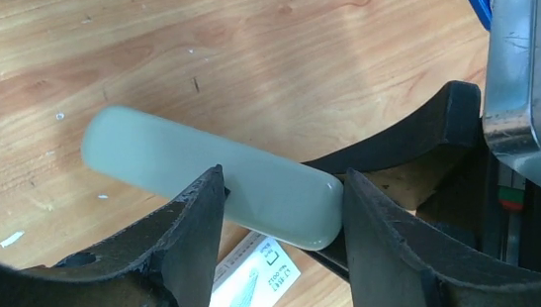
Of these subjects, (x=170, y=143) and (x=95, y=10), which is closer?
(x=170, y=143)

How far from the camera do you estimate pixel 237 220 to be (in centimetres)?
16.4

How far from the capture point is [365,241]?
0.364 ft

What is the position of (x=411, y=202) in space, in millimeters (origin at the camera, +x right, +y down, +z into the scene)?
(57, 20, 172)

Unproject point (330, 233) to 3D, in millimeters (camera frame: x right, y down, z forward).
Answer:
(23, 30, 162)

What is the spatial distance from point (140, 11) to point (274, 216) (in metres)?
0.121

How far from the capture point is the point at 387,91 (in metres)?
0.280

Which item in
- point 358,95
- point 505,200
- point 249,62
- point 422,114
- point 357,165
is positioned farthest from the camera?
point 358,95

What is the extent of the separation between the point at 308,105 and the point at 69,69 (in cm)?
12.7

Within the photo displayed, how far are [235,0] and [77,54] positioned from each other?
8.7 cm

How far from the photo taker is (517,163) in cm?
7.7

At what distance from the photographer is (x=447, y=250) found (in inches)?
3.21

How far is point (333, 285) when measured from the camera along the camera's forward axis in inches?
10.14

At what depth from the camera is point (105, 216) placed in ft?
0.653

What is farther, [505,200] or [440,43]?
[440,43]

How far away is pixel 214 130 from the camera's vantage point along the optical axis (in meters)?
0.223

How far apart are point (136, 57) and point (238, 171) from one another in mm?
85

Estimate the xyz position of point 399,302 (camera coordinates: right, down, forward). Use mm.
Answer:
(24, 28, 80)

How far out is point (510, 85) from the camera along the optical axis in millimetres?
74

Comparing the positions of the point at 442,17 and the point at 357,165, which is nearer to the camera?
the point at 357,165

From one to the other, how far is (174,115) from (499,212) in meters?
0.152

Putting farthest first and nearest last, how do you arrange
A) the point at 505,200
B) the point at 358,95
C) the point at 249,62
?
1. the point at 358,95
2. the point at 249,62
3. the point at 505,200

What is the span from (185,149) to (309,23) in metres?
0.128
